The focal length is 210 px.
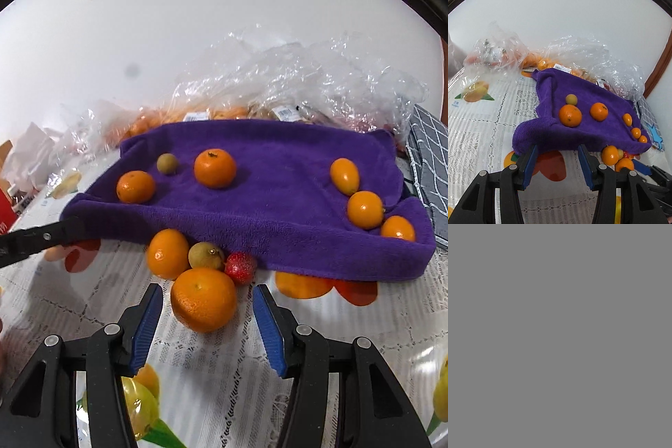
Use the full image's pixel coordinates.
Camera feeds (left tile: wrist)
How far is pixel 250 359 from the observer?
0.346ft

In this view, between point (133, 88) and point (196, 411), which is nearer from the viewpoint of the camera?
point (196, 411)

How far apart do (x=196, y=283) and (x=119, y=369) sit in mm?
65

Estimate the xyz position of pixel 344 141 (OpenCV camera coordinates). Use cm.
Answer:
(16.6, -11.3, 24.1)

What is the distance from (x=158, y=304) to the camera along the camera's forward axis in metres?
0.102

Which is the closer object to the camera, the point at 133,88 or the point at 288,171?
the point at 288,171

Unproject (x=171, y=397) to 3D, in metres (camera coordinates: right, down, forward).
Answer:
(-0.028, 0.100, 0.089)

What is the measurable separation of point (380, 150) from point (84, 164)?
47.6 centimetres

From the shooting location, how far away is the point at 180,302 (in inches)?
4.37

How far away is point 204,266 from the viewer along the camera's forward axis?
0.440ft

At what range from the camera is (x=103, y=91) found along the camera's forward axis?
41.1cm

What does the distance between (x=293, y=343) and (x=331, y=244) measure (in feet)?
0.242

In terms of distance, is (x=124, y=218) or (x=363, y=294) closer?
(x=363, y=294)

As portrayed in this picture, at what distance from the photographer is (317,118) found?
278mm

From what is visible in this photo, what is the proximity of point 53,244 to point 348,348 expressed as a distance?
0.647ft

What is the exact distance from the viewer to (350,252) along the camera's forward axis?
12.0 cm

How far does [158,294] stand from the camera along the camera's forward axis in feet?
0.337

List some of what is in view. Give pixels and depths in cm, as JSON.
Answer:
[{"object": "longan", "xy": [206, 256], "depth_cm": 13.7}, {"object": "large orange", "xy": [204, 299], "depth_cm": 10.9}, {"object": "red berry", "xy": [240, 268], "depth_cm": 13.1}]
